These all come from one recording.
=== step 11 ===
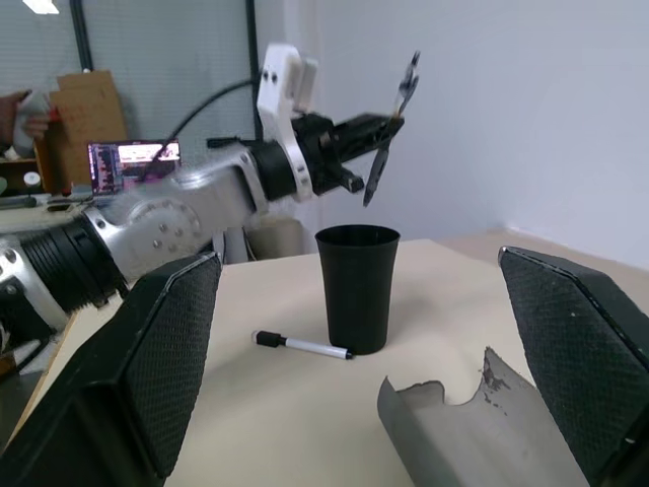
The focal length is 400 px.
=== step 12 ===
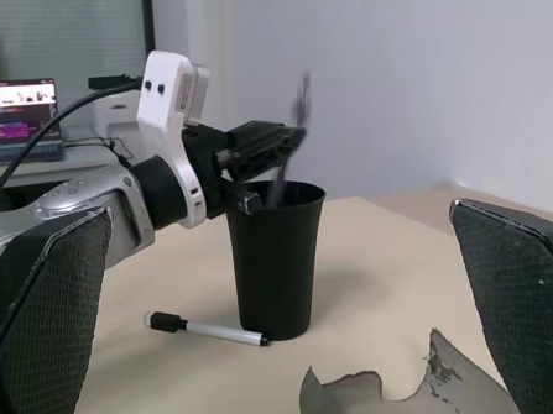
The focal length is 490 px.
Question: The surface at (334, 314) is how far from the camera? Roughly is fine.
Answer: 42 centimetres

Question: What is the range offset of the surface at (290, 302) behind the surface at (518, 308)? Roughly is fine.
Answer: 30 centimetres

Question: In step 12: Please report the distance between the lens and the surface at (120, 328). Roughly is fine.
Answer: 40 centimetres

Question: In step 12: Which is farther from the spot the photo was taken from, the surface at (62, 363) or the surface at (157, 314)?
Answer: The surface at (157, 314)

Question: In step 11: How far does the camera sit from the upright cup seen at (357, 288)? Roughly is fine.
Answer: 37 centimetres

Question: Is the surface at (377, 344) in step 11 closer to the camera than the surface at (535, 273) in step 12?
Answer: No

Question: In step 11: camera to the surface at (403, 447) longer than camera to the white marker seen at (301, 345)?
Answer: No

